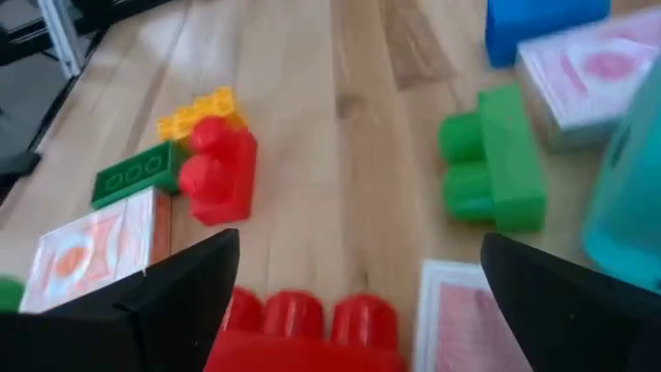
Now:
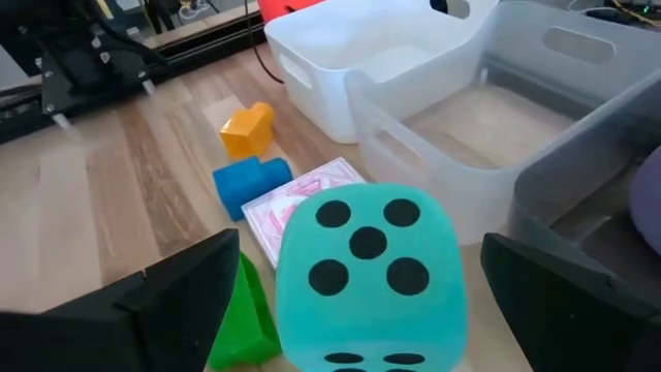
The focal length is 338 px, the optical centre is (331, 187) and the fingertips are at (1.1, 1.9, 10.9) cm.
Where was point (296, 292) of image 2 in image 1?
out of view
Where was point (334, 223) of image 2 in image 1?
out of view
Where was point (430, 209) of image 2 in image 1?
out of view
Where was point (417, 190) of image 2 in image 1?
out of view
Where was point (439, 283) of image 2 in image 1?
out of view
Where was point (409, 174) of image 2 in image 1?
out of view
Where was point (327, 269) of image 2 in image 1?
out of view
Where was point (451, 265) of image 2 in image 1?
out of view
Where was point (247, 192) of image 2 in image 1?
[528, 29]
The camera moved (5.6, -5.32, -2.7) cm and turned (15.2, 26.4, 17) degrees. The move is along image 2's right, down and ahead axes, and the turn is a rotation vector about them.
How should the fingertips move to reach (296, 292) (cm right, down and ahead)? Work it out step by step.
Match in image 1: out of view, so can't triangulate
Depth by eye ≈ 13.6 cm
Right of the camera = (x - centre x) × depth / focal length = (296 - 331) × 13.6 / 338 = -1.4 cm
Down from the camera = (y - centre y) × depth / focal length = (292 - 187) × 13.6 / 338 = 4.2 cm
From the fingertips = (right, down, depth) - fingertips = (-1.4, 4.2, 13.6) - (1.1, 1.9, 10.9) = (-2.5, 2.3, 2.7) cm
Between the fingers? no
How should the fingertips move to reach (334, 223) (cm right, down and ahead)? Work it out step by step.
Match in image 1: out of view, so can't triangulate
Depth by eye ≈ 15.5 cm
Right of the camera = (x - centre x) × depth / focal length = (334 - 331) × 15.5 / 338 = 0.1 cm
Down from the camera = (y - centre y) × depth / focal length = (223 - 187) × 15.5 / 338 = 1.7 cm
From the fingertips = (right, down, depth) - fingertips = (0.1, 1.7, 15.5) - (1.1, 1.9, 10.9) = (-1.0, -0.2, 4.6) cm
Between the fingers? no
